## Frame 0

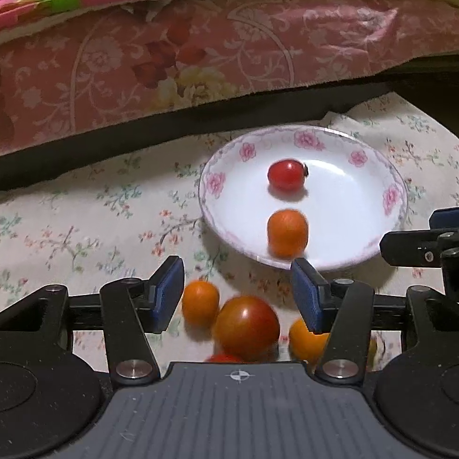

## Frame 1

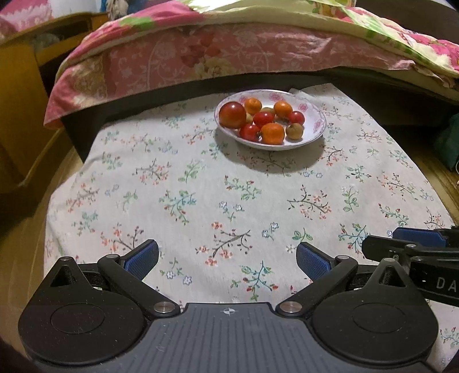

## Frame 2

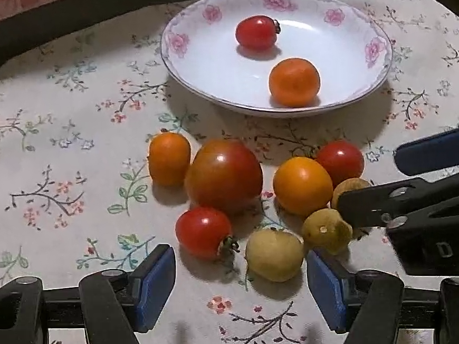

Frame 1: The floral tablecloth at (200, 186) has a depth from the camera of 0.275 m.
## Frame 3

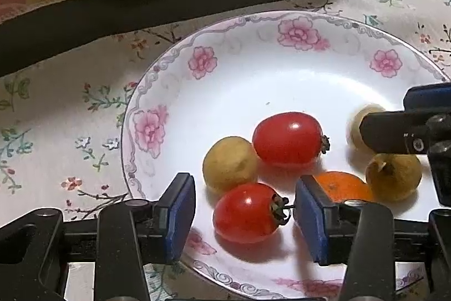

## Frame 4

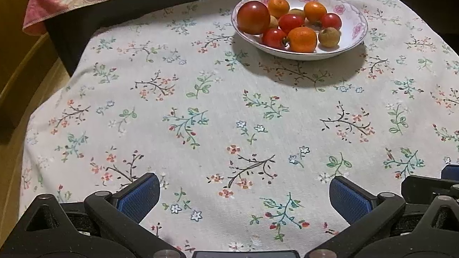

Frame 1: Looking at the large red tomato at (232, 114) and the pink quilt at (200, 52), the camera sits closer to the large red tomato.
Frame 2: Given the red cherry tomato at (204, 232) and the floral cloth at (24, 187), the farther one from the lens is the floral cloth.
